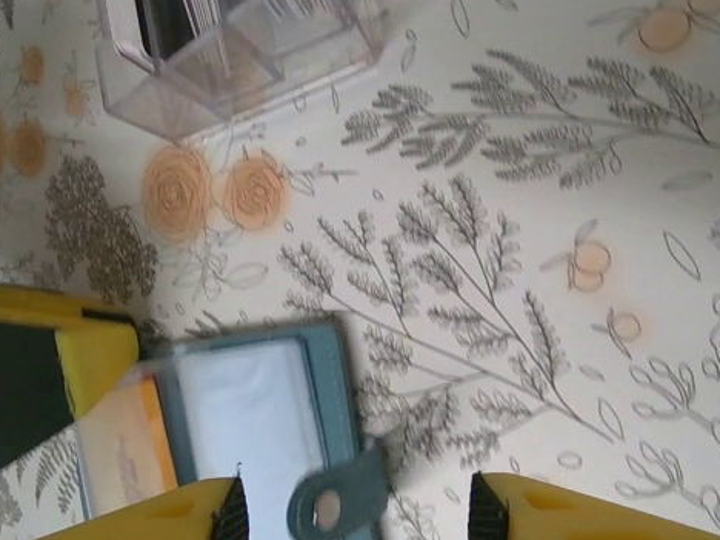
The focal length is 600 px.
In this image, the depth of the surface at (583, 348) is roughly 16.7 cm.
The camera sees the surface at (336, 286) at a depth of 20.7 cm.
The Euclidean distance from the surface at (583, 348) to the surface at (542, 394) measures 1.8 cm.
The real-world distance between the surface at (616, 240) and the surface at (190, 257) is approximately 15.9 cm.
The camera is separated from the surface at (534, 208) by 17.1 cm.
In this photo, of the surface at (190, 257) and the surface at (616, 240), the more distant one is the surface at (190, 257).
